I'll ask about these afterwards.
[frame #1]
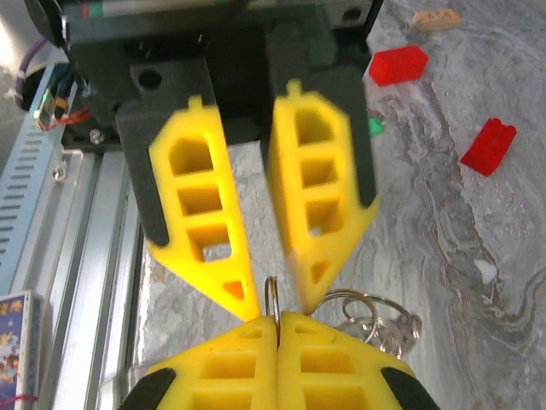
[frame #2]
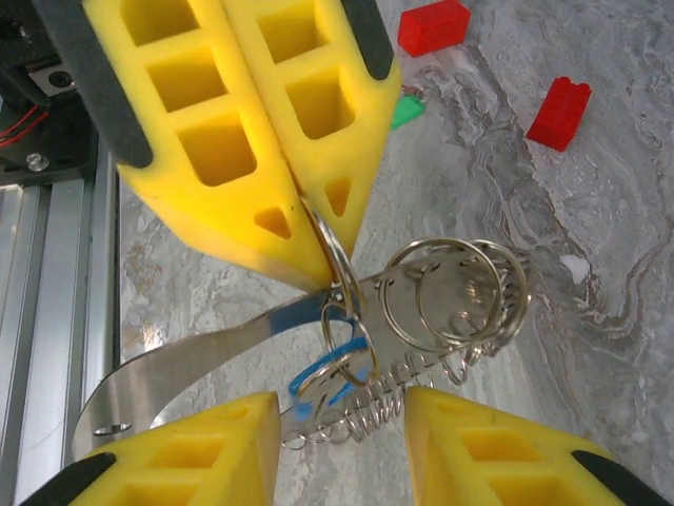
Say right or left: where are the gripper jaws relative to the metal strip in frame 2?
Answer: right
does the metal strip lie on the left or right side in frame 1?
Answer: left
